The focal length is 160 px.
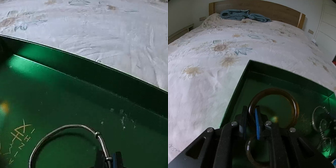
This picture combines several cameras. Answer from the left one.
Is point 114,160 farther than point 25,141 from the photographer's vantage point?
No

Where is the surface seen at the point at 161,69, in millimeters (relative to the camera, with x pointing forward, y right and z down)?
(202, 107, -25)

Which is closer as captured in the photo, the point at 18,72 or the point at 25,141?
the point at 25,141

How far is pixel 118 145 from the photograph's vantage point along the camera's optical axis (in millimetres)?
127

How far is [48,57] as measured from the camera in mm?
191

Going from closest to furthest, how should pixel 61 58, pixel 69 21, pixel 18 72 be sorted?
1. pixel 61 58
2. pixel 18 72
3. pixel 69 21

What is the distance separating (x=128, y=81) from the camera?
0.483 ft

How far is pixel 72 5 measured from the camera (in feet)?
1.441

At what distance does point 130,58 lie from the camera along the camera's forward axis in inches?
8.52

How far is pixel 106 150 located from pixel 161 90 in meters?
0.074

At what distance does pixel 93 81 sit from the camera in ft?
0.565

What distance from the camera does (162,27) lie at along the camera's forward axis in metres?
0.329

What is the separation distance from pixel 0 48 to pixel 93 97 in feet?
0.598

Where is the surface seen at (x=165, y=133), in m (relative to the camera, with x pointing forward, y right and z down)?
(0.132, 0.079, 0.047)

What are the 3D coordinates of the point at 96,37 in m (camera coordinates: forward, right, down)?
(0.264, 0.019, -0.081)

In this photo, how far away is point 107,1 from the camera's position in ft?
1.613

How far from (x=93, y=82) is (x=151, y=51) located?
0.411ft

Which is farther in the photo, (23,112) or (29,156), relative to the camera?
(23,112)

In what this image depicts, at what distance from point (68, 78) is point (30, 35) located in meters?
0.159

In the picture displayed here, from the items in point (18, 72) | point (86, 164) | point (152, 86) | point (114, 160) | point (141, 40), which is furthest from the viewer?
point (141, 40)

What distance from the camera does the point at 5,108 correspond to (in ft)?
0.523

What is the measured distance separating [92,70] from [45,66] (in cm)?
7.2

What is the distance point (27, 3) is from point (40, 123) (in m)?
0.555
